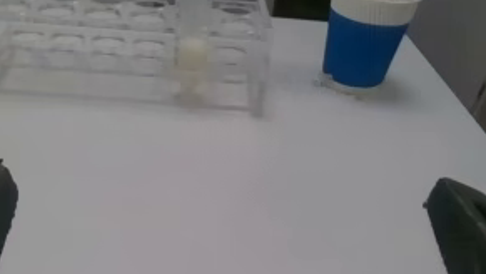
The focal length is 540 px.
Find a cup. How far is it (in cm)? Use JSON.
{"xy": [371, 17], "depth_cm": 45.4}
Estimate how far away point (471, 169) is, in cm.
41.8
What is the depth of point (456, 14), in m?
1.44
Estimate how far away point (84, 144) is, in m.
0.41
